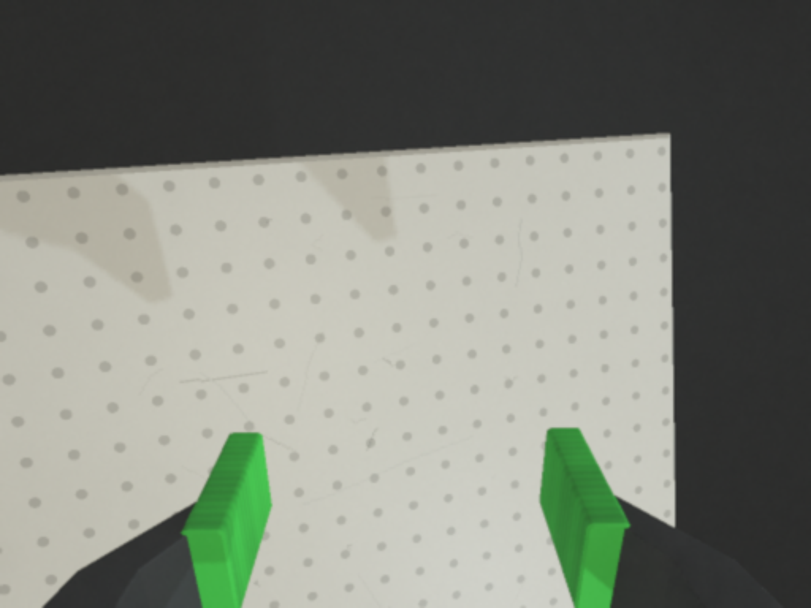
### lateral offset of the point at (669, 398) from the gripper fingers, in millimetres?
109 mm to the right.

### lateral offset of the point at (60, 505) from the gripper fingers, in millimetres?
110 mm to the left.

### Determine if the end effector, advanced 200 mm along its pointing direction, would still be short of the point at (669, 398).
No.

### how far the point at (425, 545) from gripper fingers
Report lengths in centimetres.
Approximately 8.8 cm.

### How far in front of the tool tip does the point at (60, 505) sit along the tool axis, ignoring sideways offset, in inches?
Approximately 1.2 in.

